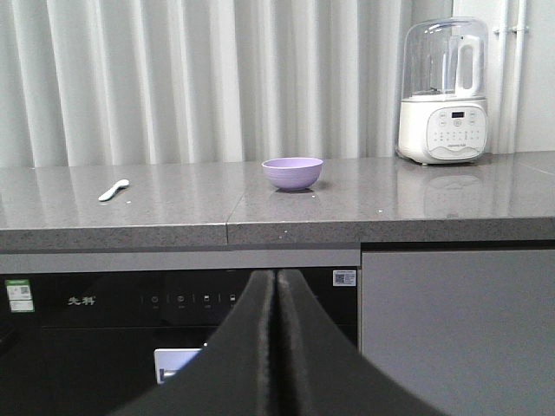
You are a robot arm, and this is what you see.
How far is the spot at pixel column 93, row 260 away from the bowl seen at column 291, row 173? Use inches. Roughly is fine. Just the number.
16
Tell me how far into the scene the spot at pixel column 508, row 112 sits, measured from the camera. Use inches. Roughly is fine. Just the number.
50
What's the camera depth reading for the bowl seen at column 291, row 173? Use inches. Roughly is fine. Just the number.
35
